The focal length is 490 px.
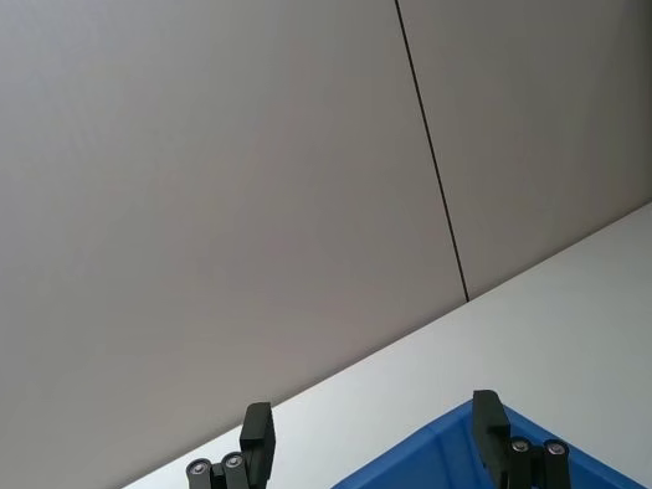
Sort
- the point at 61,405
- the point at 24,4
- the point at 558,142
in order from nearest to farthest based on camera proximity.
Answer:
1. the point at 24,4
2. the point at 61,405
3. the point at 558,142

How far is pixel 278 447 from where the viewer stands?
47.7cm

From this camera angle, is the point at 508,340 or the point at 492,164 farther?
the point at 492,164

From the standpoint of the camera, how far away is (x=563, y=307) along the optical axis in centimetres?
56.5

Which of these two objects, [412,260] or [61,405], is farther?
[412,260]

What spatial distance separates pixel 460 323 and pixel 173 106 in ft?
1.34

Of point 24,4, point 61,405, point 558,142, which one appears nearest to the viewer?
point 24,4

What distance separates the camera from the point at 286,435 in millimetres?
492

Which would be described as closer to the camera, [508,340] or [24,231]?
[24,231]

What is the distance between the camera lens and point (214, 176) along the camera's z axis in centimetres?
49.4

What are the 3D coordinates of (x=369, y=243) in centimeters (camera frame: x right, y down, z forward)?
(5.2, -0.1, 58.0)

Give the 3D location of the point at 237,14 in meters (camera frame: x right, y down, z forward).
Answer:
(-0.087, -0.227, 0.485)

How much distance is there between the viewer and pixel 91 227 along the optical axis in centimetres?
45.2

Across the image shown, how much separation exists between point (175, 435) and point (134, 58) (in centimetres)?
37.0

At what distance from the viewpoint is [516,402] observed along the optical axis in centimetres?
43.8

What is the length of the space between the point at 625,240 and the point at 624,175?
0.12m

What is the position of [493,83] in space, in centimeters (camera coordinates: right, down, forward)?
(21.5, -20.6, 61.8)

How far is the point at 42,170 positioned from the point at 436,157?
1.382 feet

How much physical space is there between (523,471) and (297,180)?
0.42m

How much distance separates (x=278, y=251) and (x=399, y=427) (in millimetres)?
217

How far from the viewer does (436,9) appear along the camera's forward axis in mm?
572

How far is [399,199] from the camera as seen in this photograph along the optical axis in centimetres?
58.9

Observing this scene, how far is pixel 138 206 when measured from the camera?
46.8 cm
